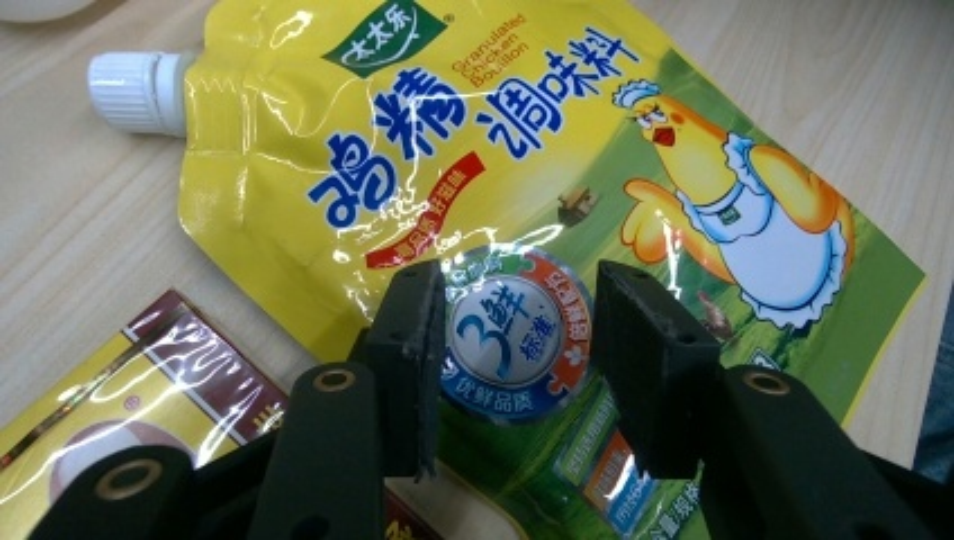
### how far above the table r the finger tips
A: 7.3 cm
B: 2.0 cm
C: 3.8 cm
B

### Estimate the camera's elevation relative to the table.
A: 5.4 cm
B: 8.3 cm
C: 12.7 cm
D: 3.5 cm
C

